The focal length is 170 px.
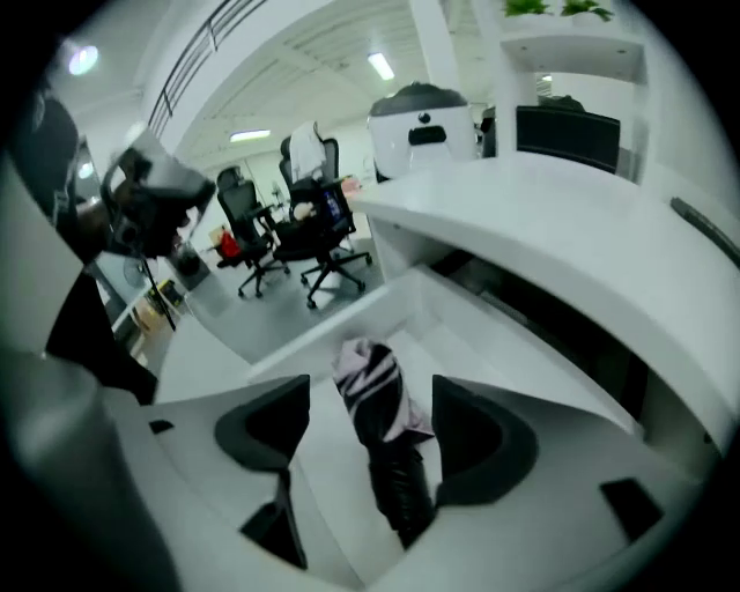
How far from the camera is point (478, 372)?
0.192 m

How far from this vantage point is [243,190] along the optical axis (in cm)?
122.7

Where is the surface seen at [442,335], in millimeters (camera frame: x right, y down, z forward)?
(108, 61, 244)

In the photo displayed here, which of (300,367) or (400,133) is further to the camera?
(400,133)

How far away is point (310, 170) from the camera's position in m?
1.026

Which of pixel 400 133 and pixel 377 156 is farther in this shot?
pixel 377 156

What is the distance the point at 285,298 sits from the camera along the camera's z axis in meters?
1.542

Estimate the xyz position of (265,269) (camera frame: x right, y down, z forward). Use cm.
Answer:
(-115.4, -27.2, 176.4)

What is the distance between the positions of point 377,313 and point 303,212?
104.7 centimetres

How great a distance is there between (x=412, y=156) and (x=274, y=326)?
148.0 cm

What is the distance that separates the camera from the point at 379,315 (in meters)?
0.243

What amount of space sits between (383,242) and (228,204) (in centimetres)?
165.4

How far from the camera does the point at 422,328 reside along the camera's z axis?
0.856 ft

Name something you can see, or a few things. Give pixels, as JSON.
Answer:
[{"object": "umbrella", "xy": [371, 394]}]

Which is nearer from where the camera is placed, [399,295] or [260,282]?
[399,295]

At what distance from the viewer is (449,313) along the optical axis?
226 millimetres

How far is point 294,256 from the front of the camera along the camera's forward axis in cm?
102.3

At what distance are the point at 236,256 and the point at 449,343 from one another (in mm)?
1826
